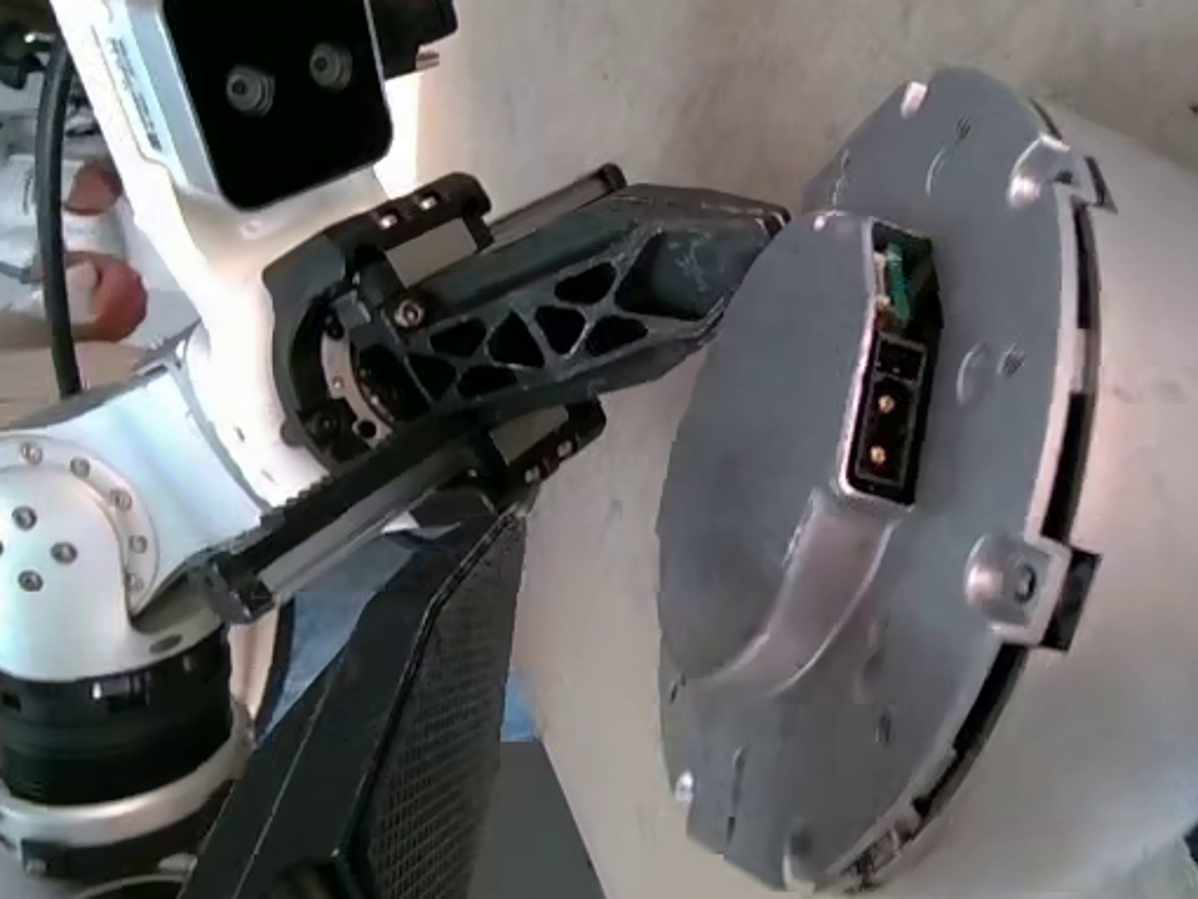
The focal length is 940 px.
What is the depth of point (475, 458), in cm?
15.4
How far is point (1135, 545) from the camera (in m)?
0.06
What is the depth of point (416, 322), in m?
0.15
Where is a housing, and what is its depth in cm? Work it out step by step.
Pixel: (912, 548)
Endpoints: (829, 890), (1144, 154)
Size in the image = sqrt((1144 - 829)^2 + (890 - 154)^2) = 801 px
Actual size: about 6.7 cm
Depth = focal length * actual size / size in the image = 940 * 6.7 / 801 = 7.9 cm
